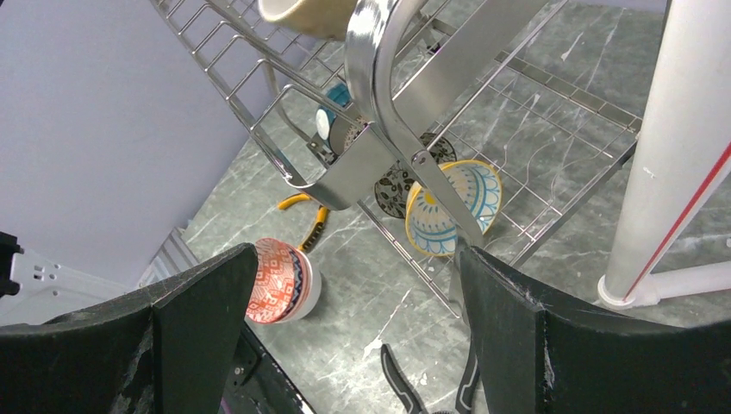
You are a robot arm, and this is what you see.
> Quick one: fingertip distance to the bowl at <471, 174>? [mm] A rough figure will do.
309 mm.
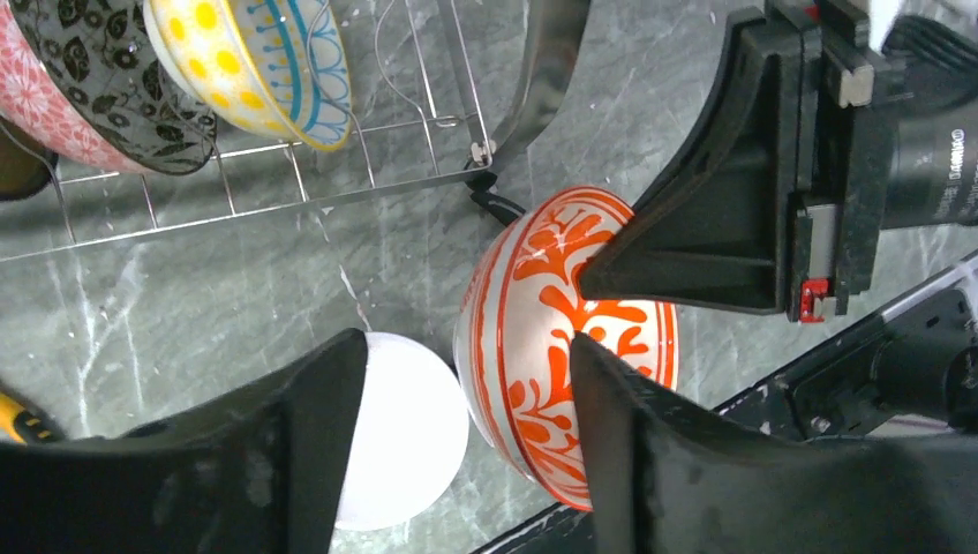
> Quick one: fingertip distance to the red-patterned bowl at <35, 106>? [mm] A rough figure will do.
181 mm.
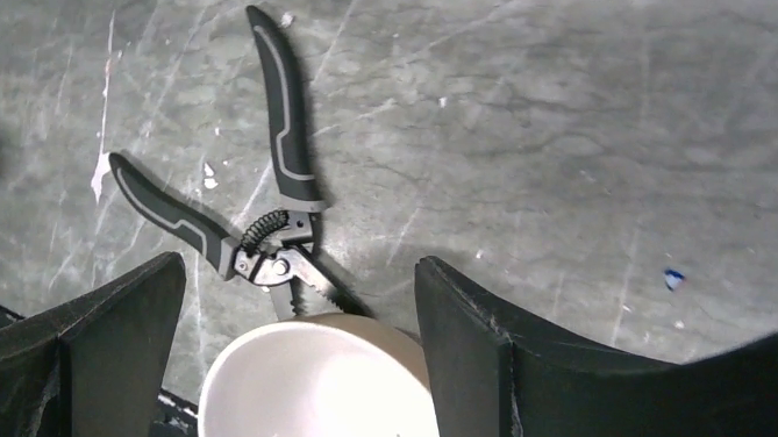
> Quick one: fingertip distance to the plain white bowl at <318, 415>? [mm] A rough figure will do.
141 mm.
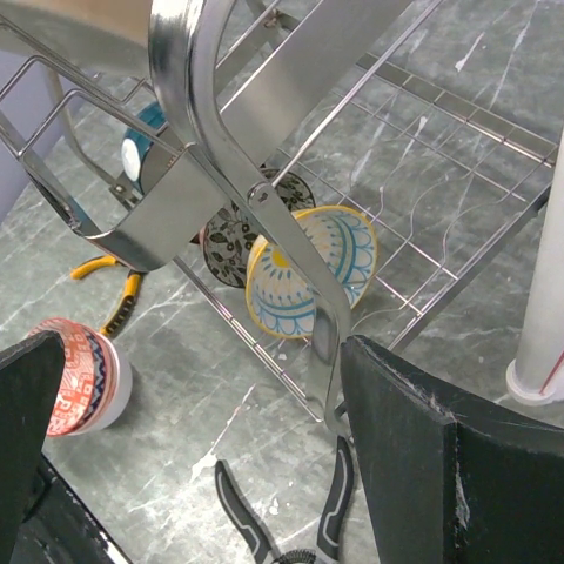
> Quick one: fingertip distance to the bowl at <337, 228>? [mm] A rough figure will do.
308 mm.
